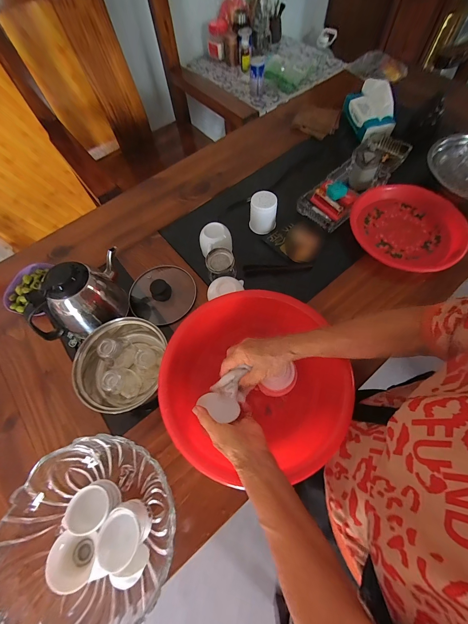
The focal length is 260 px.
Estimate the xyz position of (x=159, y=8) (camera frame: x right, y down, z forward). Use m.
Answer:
(-0.291, -1.181, 1.007)

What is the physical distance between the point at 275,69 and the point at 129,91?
25.23 inches

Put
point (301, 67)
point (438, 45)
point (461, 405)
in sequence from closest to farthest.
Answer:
point (461, 405)
point (301, 67)
point (438, 45)

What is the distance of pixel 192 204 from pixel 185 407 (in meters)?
0.532

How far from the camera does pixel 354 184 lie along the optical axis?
0.676 meters

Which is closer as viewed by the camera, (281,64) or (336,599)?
(336,599)

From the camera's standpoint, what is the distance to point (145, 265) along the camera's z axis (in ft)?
2.078

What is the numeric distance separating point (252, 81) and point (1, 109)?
104.0cm

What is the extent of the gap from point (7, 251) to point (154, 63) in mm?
1148

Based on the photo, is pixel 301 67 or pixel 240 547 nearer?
pixel 240 547

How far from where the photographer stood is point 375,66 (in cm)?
91.8

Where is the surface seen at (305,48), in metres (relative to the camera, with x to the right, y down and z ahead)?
(0.330, -1.212, 1.194)

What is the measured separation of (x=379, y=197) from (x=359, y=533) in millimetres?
687

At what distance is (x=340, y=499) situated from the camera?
353 millimetres

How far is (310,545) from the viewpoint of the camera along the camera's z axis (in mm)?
270

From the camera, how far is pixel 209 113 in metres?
1.275

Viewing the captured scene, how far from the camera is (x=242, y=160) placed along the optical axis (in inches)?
31.61

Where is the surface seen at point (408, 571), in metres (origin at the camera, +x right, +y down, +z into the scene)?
(0.142, 0.211, 0.211)

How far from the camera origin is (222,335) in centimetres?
49.0

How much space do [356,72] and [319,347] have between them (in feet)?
3.589

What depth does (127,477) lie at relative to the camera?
421 millimetres

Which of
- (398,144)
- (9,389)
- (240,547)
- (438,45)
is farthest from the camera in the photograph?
(438,45)
